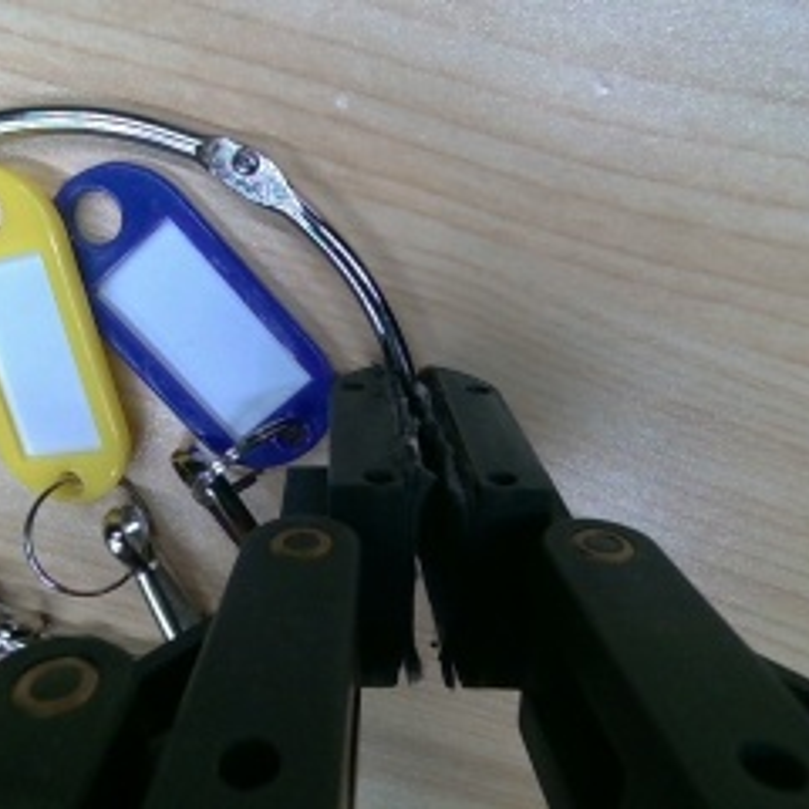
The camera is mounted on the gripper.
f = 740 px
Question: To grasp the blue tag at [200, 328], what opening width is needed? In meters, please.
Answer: 0.022 m

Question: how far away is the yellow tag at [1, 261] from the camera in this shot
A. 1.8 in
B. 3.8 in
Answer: B

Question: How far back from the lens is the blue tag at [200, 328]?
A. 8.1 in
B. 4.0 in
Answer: B

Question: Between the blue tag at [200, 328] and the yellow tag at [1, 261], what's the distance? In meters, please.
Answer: 0.027 m

